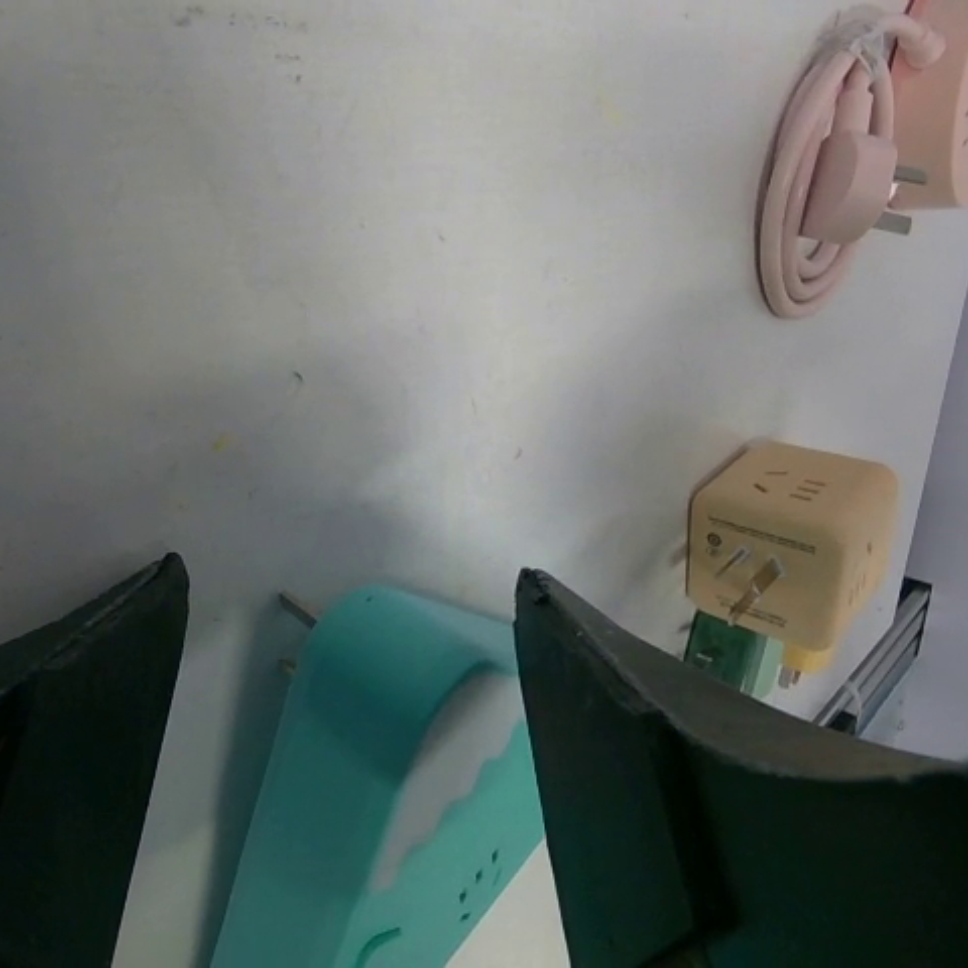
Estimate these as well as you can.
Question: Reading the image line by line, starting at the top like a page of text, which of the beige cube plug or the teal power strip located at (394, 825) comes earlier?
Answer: the beige cube plug

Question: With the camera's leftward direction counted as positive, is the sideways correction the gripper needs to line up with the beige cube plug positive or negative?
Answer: negative

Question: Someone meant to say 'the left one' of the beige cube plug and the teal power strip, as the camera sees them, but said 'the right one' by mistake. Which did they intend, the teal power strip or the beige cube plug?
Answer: the teal power strip

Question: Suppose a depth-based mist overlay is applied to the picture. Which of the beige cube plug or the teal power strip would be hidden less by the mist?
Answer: the teal power strip

